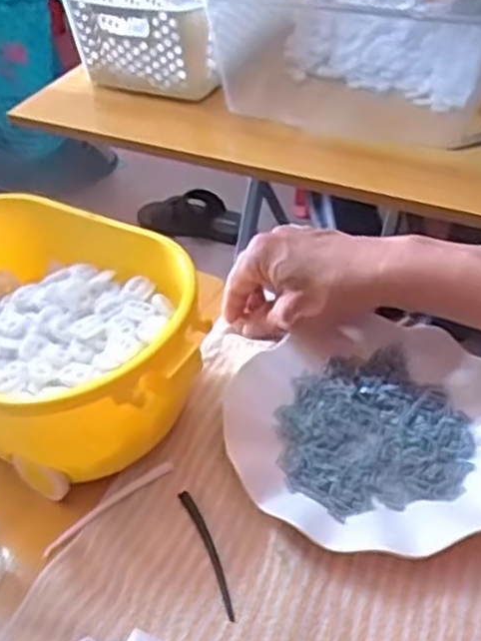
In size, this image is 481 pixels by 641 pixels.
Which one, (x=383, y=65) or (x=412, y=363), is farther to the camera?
(x=383, y=65)

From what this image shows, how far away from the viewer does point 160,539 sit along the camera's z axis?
0.419 metres

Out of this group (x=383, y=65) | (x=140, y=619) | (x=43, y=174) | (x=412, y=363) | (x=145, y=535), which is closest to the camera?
(x=140, y=619)

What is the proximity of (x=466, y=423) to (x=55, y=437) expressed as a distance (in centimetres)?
25.5

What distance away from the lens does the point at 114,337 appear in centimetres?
46.3

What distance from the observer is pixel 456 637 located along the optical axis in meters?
0.369

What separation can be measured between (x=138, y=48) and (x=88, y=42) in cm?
8.2

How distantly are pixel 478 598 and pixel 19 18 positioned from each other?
3.909ft

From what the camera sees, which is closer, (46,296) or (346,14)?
(46,296)

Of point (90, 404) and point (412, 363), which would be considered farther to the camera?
point (412, 363)

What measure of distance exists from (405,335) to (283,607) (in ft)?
0.702

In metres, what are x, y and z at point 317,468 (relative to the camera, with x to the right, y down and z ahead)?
(0.047, 0.091, 0.436)

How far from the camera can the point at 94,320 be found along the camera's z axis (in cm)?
47.3

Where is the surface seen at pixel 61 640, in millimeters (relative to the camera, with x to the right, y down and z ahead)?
(-98, 175, 379)

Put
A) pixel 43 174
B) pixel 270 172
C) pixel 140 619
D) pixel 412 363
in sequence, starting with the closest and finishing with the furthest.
pixel 140 619 < pixel 412 363 < pixel 270 172 < pixel 43 174

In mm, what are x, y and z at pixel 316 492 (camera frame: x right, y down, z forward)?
(46, 103, 423)

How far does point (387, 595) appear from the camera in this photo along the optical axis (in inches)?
15.16

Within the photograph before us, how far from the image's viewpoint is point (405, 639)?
368mm

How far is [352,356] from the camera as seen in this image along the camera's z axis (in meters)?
0.499

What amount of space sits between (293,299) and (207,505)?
0.147 meters

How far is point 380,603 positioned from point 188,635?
10.5 cm

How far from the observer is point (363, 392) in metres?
0.480

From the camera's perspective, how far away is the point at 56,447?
0.406 meters
